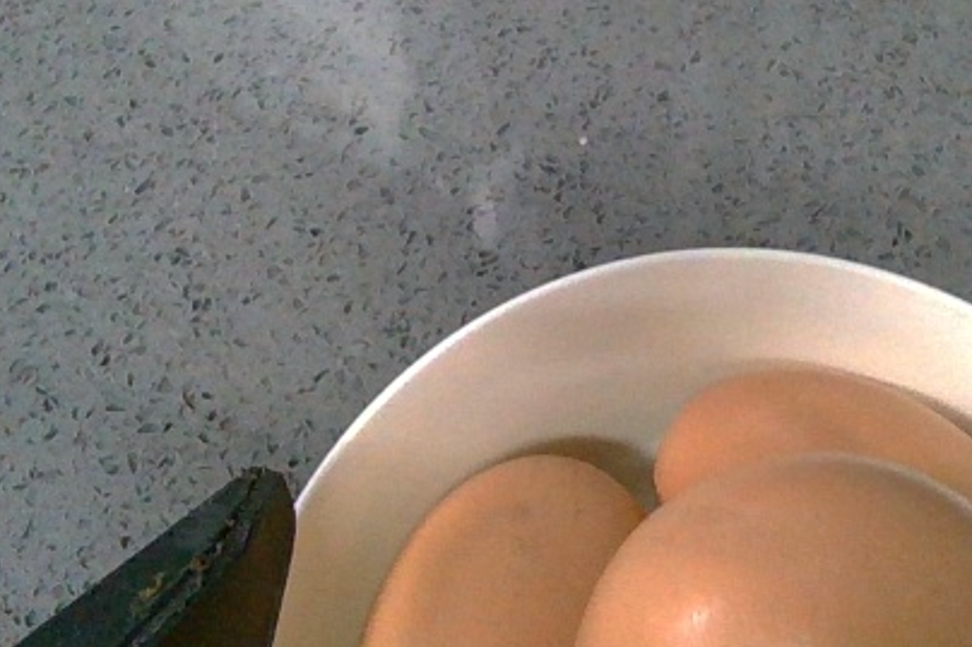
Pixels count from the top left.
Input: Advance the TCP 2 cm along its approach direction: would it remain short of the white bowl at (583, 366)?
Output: yes
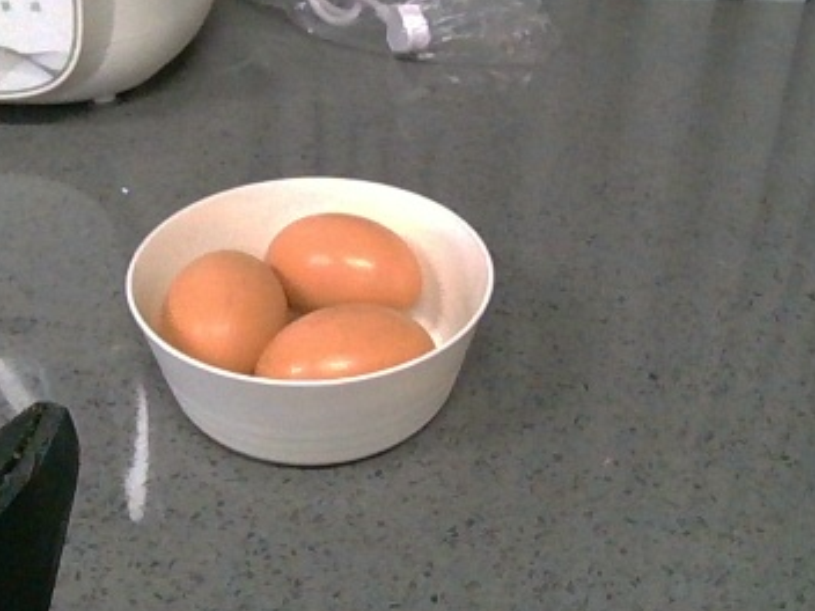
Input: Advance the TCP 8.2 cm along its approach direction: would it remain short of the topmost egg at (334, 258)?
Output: yes
